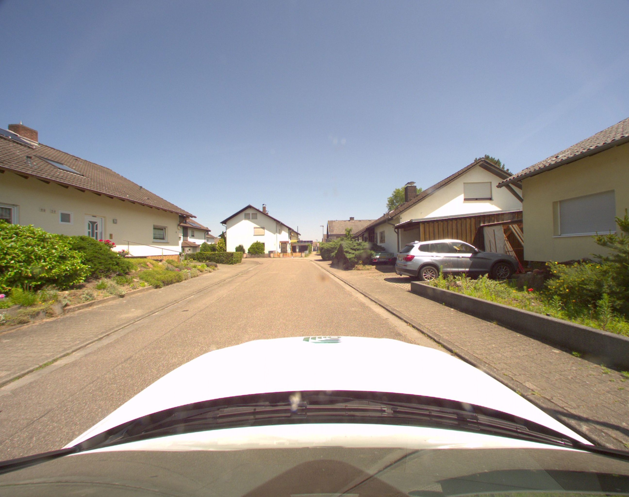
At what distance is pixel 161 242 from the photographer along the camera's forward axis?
53.1 ft

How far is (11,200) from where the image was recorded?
840 centimetres

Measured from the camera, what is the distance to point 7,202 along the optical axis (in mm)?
8292

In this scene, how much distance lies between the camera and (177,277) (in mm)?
11169

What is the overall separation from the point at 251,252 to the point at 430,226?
3285 centimetres

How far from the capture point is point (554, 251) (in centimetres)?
816

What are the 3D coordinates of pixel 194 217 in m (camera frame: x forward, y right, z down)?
(18.50, -9.76, -2.33)

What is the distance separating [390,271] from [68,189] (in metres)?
15.9

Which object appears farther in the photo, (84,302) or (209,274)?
(209,274)

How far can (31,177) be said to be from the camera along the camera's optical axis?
8.22 metres

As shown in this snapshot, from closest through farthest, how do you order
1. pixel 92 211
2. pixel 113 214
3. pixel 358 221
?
1. pixel 92 211
2. pixel 113 214
3. pixel 358 221

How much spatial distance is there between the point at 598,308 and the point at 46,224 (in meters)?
17.5

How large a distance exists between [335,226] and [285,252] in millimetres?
11248

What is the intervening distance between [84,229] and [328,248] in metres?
19.8

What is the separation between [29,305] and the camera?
5.33 m

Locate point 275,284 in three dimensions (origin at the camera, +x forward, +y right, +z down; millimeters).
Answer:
(10162, -1872, 1598)

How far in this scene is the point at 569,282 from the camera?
4903 millimetres

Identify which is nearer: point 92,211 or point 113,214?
point 92,211

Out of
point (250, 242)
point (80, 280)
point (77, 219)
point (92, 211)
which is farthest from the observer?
point (250, 242)

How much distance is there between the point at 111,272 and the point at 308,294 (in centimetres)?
735

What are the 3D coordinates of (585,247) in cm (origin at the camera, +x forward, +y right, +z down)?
(718, 814, 1)

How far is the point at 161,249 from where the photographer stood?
16.0m

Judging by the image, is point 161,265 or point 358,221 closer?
point 161,265
